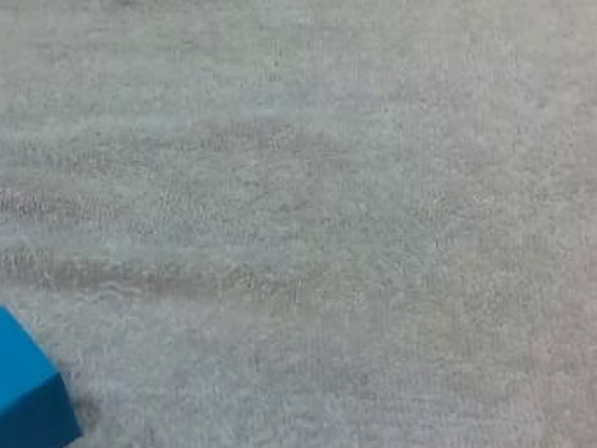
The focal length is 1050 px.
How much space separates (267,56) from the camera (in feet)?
1.560

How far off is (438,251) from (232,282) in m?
0.078

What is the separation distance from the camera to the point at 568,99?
44.8 cm

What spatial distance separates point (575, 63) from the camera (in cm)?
46.3

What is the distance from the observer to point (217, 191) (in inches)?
16.61

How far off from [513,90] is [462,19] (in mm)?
52

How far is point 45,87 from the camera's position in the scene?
0.467m

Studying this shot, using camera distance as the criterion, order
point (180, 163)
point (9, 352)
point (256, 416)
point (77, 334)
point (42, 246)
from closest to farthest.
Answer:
point (9, 352) → point (256, 416) → point (77, 334) → point (42, 246) → point (180, 163)

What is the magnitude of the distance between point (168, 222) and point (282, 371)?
84 mm

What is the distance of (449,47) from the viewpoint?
474mm

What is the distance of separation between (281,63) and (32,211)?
13.2 cm

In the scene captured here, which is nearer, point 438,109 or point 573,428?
point 573,428

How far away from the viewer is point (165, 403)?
1.169 feet

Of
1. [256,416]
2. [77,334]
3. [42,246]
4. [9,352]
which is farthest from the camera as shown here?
[42,246]

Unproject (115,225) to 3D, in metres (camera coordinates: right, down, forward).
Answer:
(-0.072, 0.001, 0.411)

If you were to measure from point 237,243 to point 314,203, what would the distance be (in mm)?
35

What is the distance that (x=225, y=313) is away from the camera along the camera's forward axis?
381mm

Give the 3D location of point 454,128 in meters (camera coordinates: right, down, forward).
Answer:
(0.064, -0.039, 0.440)

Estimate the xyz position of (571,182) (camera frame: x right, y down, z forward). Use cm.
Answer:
(10.6, -1.6, 41.8)

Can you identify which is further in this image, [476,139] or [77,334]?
[476,139]

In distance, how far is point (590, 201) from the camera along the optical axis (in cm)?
41.0

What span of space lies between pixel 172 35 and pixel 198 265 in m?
0.140

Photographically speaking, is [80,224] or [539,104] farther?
[539,104]
